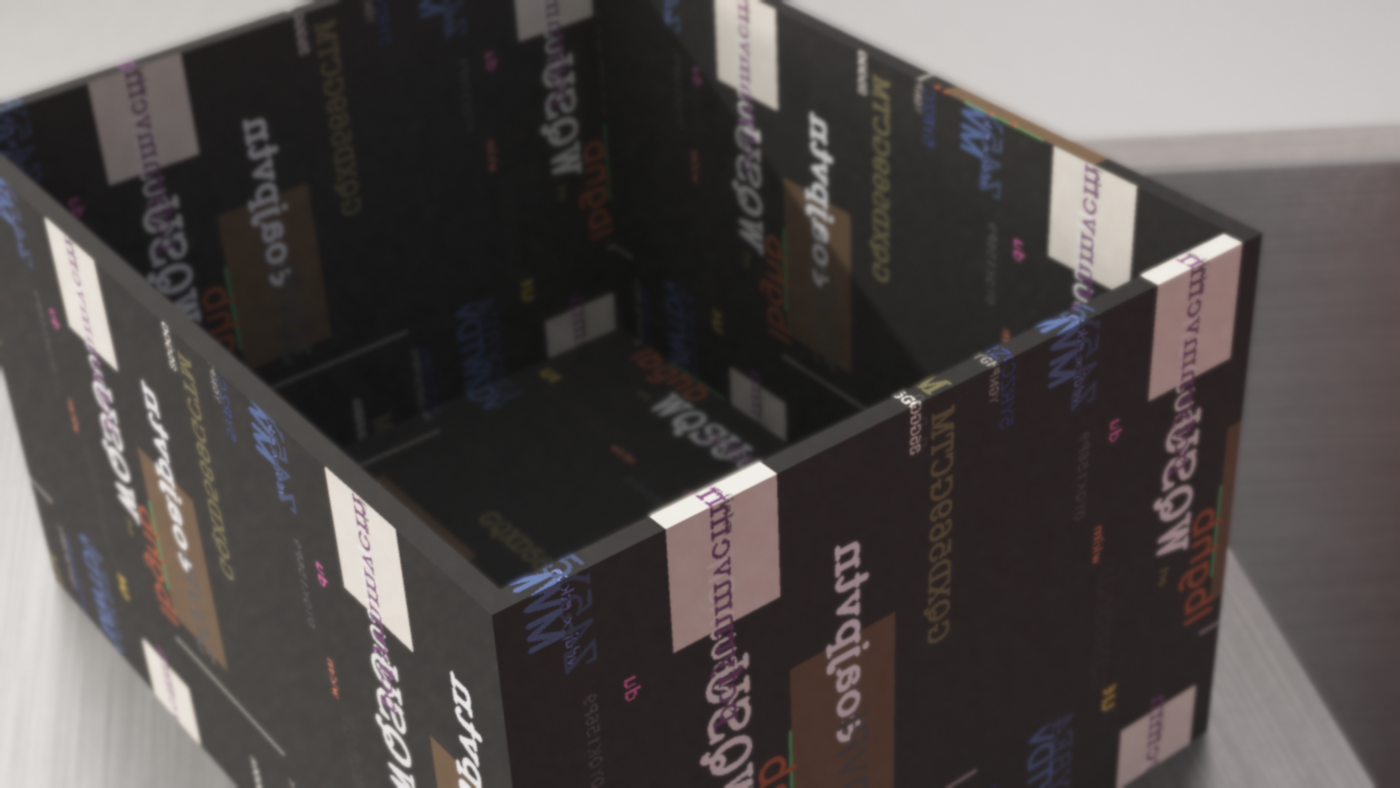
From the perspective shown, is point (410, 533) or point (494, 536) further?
point (494, 536)

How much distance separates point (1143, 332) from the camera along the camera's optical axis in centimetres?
24.7

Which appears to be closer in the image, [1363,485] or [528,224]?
[528,224]

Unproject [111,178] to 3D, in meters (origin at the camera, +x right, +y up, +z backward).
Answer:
(-0.079, 0.029, -0.306)

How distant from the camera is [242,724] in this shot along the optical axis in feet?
0.922

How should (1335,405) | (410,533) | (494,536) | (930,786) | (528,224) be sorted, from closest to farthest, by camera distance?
(410,533), (930,786), (494,536), (528,224), (1335,405)

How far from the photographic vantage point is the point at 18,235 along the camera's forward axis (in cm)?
28.0

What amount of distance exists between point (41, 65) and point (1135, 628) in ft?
10.937

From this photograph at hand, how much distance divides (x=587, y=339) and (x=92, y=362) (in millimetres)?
113

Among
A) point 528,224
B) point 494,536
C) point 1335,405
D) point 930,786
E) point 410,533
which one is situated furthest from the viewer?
point 1335,405

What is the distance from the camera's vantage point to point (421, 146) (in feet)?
1.102

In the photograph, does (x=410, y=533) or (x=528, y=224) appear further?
(x=528, y=224)

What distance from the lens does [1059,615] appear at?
26.1 cm

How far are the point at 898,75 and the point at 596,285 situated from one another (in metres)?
0.092

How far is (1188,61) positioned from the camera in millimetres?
3249

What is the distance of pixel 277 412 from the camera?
0.761 ft

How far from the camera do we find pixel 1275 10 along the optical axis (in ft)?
11.082

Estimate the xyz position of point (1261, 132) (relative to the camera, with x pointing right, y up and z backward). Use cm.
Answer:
(10.6, 4.9, -43.1)

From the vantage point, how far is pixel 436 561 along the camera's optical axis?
0.210 m

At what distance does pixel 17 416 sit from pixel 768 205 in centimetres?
10.9

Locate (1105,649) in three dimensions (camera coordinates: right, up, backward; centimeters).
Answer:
(4.8, -3.0, -27.1)

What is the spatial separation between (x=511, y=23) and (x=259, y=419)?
0.119m
